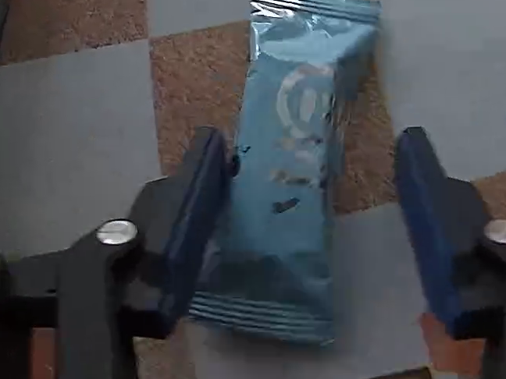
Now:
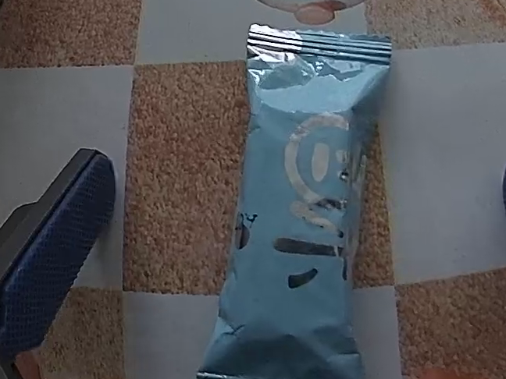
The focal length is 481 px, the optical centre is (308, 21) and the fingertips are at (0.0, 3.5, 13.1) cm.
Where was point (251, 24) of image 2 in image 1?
out of view
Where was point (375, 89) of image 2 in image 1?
[361, 44]
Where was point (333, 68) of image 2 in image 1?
[325, 24]
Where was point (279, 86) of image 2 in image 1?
[278, 38]
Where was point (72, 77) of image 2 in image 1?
[90, 59]
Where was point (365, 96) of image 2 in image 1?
[352, 50]
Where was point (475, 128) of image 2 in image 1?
[456, 57]
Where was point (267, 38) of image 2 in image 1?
out of view
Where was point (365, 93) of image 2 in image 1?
[351, 48]
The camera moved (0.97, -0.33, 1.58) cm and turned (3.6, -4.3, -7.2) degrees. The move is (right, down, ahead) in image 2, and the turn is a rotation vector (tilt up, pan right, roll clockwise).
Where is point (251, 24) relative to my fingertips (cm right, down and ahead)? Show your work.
Same point in image 1: out of view, so can't triangulate
Estimated depth ~ 12.5 cm
Right of the camera = (x - centre x) * depth / focal length = (251 - 308) * 12.5 / 481 = -1.5 cm
Down from the camera = (y - centre y) * depth / focal length = (24 - 21) * 12.5 / 481 = 0.1 cm
Offset = (right, down, depth) - fingertips = (-1.5, 0.1, 12.5) - (0.0, 3.5, 13.1) = (-1.5, -3.4, -0.6) cm
If I closed now, would that point be between the fingertips? no
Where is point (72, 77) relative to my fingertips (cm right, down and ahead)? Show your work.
Same point in image 1: (90, 59)
Lens distortion: too large to triangulate
Estimated depth ~ 12.4 cm
Right of the camera ~ -6.7 cm
Down from the camera ~ 1.6 cm
Offset = (right, down, depth) - fingertips = (-6.7, 1.6, 12.4) - (0.0, 3.5, 13.1) = (-6.7, -1.9, -0.7) cm
If I closed now, would that point be between the fingertips? no
